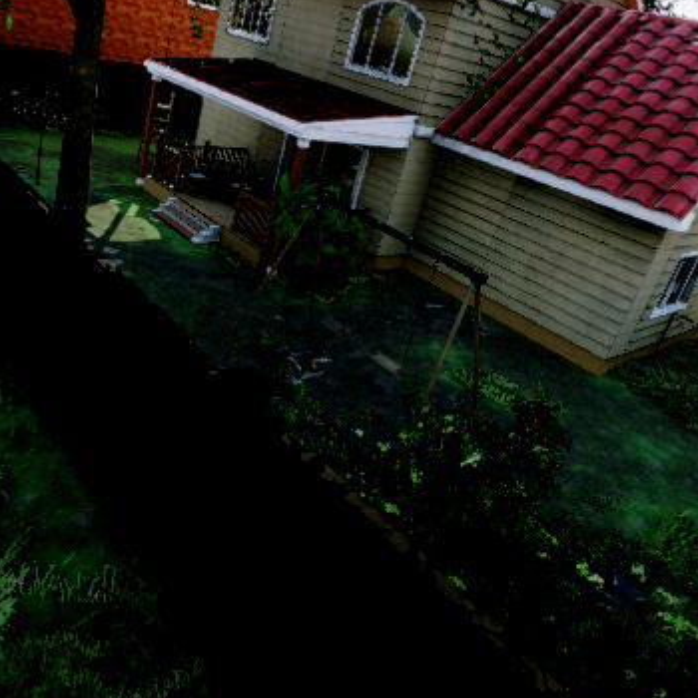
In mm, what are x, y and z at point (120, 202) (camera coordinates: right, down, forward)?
(-5391, -3491, 14212)

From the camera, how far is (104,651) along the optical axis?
16.6 ft

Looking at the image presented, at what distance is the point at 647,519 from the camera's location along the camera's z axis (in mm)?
8772

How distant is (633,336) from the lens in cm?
1307

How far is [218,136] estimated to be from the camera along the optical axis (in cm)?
1794

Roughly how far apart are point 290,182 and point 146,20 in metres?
16.7

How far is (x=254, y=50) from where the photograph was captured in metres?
16.3

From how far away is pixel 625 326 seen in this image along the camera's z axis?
12.4 meters

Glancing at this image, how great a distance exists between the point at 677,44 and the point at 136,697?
47.1 ft

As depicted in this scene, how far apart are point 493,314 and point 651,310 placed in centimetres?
294

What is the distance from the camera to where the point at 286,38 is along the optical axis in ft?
50.6

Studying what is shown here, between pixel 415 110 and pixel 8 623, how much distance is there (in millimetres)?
11585

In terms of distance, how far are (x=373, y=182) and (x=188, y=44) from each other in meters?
16.0

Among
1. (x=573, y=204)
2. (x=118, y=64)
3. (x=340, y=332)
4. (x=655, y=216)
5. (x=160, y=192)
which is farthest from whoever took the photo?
(x=118, y=64)

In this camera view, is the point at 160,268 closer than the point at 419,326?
Yes

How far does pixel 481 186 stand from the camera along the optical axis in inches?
539

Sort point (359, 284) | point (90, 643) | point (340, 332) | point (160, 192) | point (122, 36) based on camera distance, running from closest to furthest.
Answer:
point (90, 643) < point (340, 332) < point (359, 284) < point (160, 192) < point (122, 36)

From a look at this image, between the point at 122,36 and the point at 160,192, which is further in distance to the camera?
the point at 122,36

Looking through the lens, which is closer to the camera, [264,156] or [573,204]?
[573,204]

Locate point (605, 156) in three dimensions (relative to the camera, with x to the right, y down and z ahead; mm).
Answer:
(4640, -3610, 11883)

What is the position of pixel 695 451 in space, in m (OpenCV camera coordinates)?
(5.32, 1.49, 10.85)

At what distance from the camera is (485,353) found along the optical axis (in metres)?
12.3

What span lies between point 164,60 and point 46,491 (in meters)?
11.8
